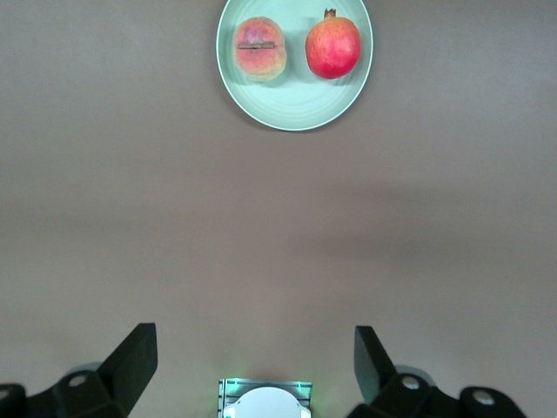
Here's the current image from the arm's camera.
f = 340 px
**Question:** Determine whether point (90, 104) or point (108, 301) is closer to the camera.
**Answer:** Point (90, 104), it seems.

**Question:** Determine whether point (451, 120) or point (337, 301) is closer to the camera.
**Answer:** Point (451, 120), it seems.

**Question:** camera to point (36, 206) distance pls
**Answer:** Its depth is about 56.9 cm.

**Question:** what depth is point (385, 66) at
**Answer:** I'd say 51.5 cm.

